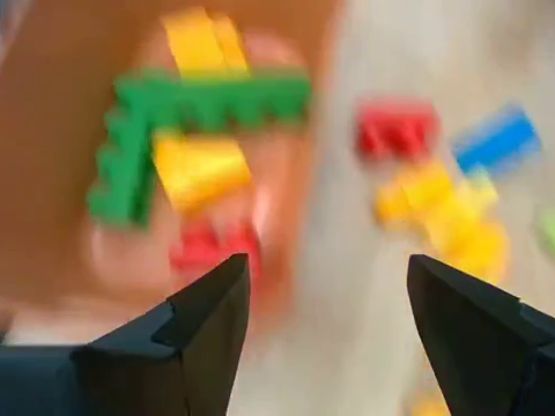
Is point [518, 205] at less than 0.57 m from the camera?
Yes
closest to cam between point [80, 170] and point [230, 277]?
Point [230, 277]
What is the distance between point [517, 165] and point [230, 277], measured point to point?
0.326 m
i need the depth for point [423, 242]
0.301 m
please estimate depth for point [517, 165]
0.318 m
